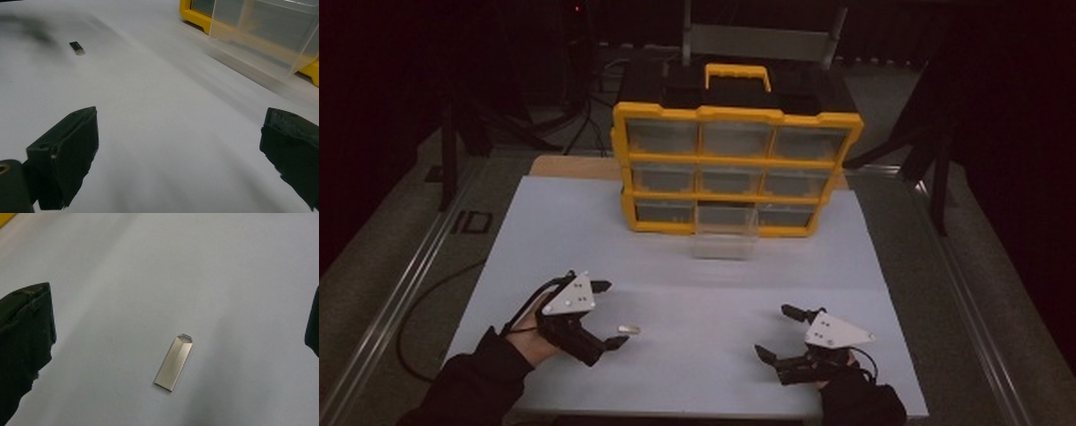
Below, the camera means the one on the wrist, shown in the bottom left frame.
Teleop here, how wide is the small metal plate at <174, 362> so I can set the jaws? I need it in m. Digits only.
0.013
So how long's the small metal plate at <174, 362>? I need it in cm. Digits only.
3.9
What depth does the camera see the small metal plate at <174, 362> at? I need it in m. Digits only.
0.167
